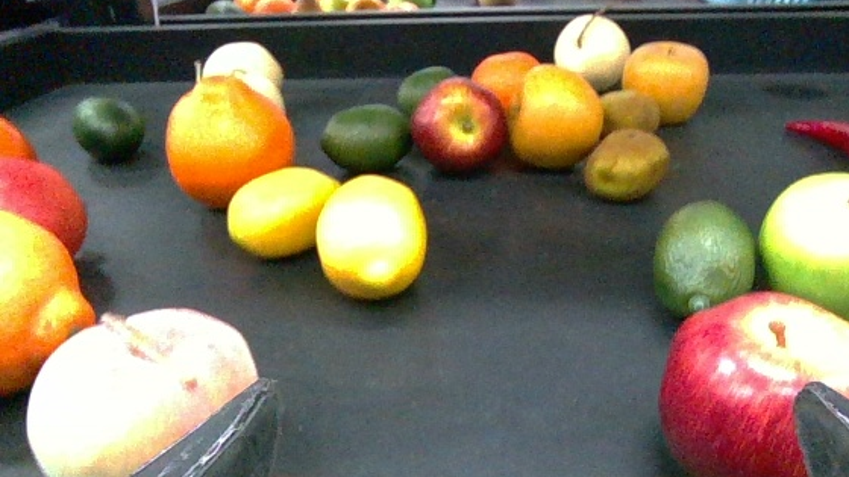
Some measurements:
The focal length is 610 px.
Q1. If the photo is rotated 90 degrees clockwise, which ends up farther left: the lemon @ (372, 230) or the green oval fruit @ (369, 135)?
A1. The lemon.

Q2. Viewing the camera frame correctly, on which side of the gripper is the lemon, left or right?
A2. Left.

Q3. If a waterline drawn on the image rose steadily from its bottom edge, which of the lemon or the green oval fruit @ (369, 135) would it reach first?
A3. The lemon.

